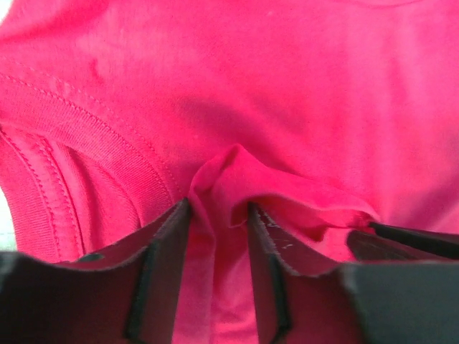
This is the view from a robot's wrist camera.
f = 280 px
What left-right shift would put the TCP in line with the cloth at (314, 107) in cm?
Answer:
5.5 to the right
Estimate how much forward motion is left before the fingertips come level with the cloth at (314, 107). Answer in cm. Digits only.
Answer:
5.2
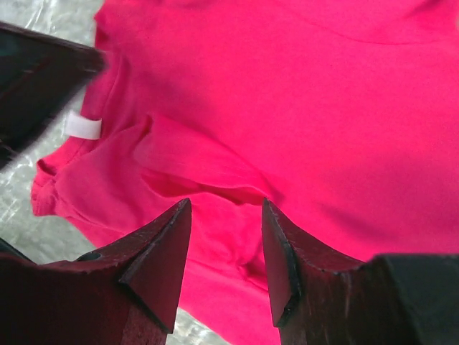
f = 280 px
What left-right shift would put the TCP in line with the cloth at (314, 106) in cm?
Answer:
6.4 to the right
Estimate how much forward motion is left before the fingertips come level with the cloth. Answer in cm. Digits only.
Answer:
9.3
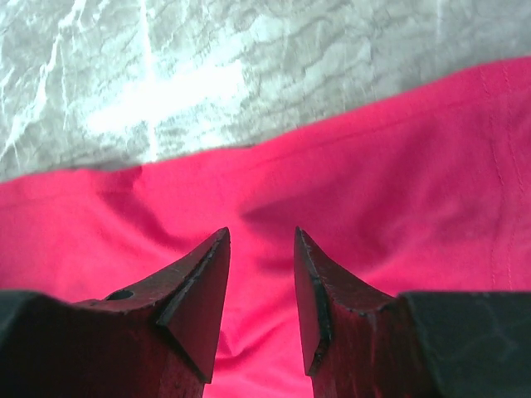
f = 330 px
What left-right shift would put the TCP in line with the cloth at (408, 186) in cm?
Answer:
6.7 to the right
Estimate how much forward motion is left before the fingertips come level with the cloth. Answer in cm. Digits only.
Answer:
1.7
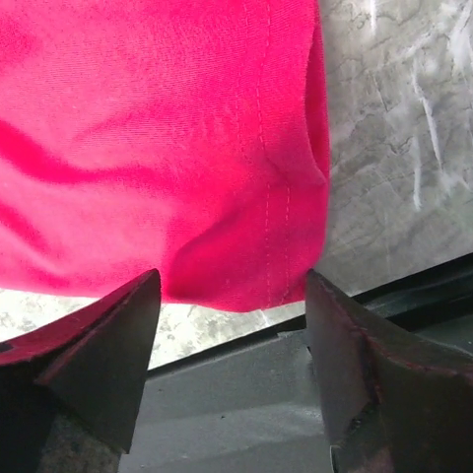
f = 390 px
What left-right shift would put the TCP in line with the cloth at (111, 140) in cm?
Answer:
4.1 to the left
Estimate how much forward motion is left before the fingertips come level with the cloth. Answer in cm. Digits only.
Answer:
2.7
